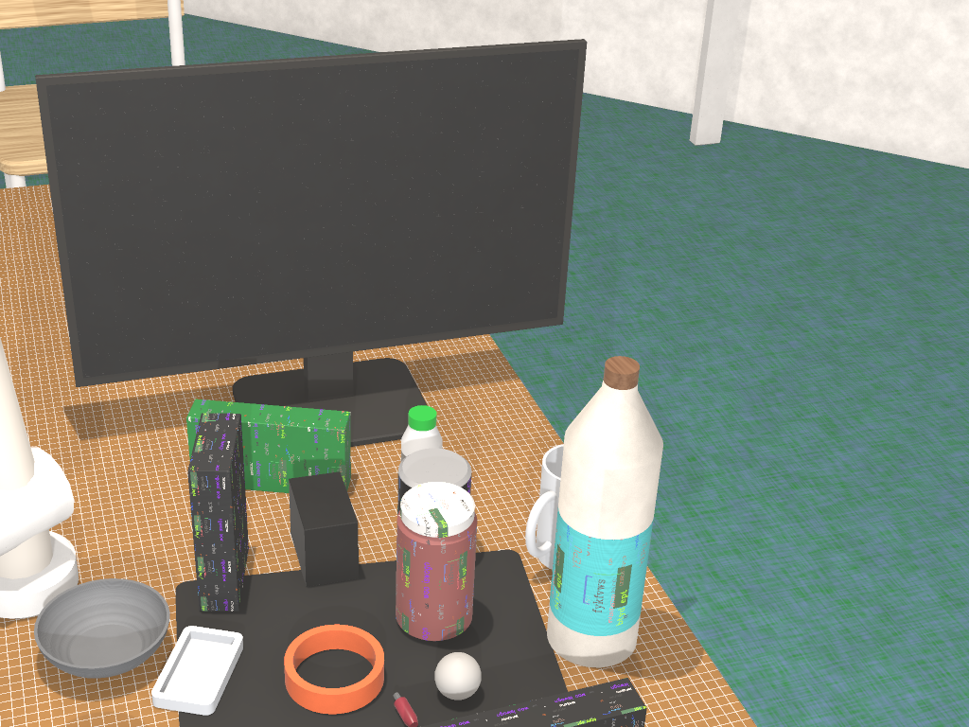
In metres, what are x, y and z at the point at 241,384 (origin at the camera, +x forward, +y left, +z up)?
(1.694, 0.296, -0.026)

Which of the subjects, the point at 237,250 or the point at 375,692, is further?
the point at 237,250

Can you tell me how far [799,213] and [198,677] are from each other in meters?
2.72

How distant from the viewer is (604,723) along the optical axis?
1.20m

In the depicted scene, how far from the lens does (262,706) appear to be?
4.126 ft

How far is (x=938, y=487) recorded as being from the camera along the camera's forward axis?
264.7 cm

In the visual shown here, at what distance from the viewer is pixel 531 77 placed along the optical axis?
1527mm

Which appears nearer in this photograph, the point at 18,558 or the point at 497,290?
the point at 18,558

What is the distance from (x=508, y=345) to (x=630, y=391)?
1834 mm

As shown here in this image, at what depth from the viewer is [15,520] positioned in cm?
128.9

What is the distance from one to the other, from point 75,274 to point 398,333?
0.38m

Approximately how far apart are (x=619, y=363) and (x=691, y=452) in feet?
5.08

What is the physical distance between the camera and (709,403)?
286.2cm

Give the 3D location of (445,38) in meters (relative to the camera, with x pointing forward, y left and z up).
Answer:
(4.482, 0.127, 1.050)

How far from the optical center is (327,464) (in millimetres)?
1504

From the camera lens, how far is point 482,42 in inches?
174.57

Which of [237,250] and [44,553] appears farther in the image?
[237,250]

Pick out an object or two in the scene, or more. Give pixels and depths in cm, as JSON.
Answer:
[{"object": "box", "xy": [324, 528], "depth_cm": 136.5}, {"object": "plug", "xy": [405, 711], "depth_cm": 124.4}]
